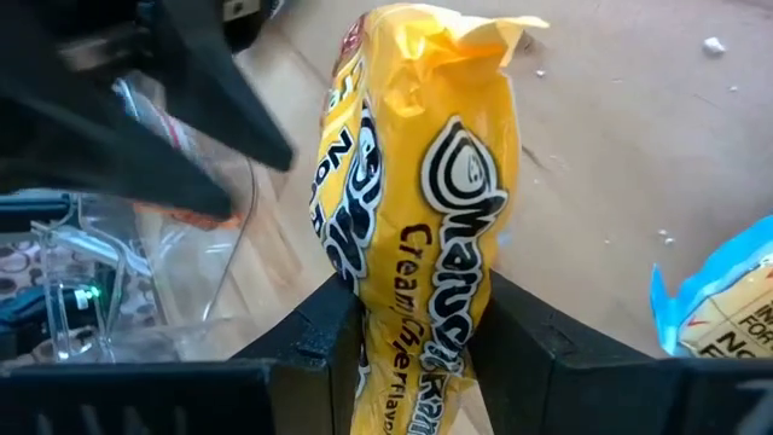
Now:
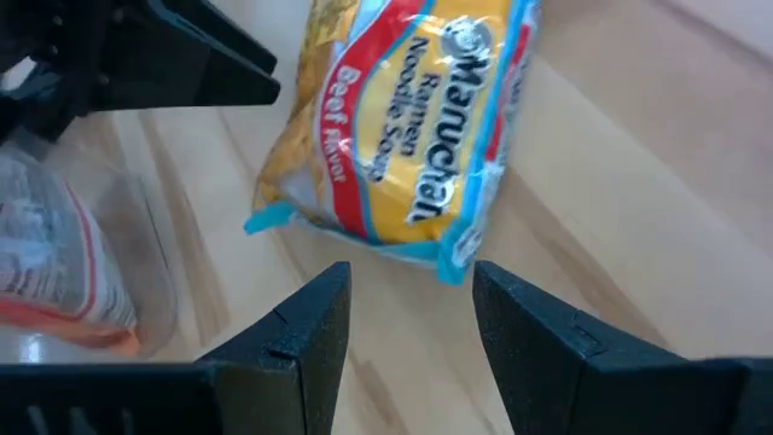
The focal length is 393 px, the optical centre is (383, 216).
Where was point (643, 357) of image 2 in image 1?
on the gripper
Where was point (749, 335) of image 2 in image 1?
out of view
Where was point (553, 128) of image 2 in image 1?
out of view
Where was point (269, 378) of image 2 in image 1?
on the gripper
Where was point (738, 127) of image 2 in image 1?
out of view
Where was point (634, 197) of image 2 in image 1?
out of view
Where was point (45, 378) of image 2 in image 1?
on the gripper
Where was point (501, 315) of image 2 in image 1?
on the gripper
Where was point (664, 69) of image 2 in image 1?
out of view
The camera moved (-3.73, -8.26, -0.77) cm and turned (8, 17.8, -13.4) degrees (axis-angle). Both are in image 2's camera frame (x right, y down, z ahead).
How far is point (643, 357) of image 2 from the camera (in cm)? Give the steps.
Same point in image 1: it moves with the camera, so can't triangulate
Depth by eye ≈ 6.0 cm
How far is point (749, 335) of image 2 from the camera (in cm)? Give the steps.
Same point in image 1: out of view, so can't triangulate
Depth by eye ≈ 13.3 cm
